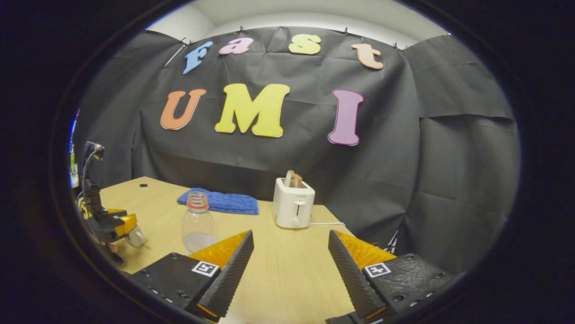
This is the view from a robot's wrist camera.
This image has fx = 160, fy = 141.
Can you estimate how far point column 338, row 68 is from the bottle at column 198, row 222?
A. 912 mm
B. 448 mm
A

300 mm — is the bottle at column 198, row 222 closer than that to the camera?
A. No
B. Yes
B

what is distance of point column 209, row 258 to the camera
A. 53 mm
B. 78 mm
C. 116 mm
B

How much distance separates the camera from point column 338, row 68?
A. 987 mm
B. 1519 mm
C. 641 mm
C

Distance of point column 372, row 210 relative to point column 344, row 82?
A. 1560 mm
B. 750 mm
C. 1081 mm
D. 520 mm
B

In this picture, how far from the camera is point column 183, row 87?
A. 1378 mm
B. 725 mm
B

